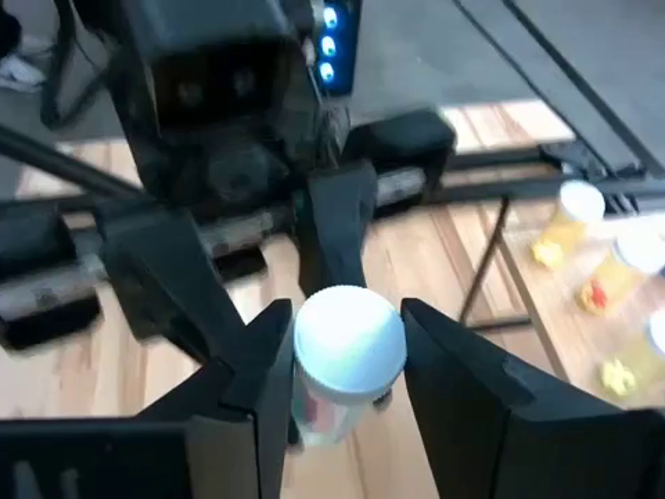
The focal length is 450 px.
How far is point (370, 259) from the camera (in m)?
0.508
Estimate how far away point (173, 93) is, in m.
0.130
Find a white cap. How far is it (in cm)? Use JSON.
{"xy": [349, 340], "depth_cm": 10.0}
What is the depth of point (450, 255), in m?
0.510
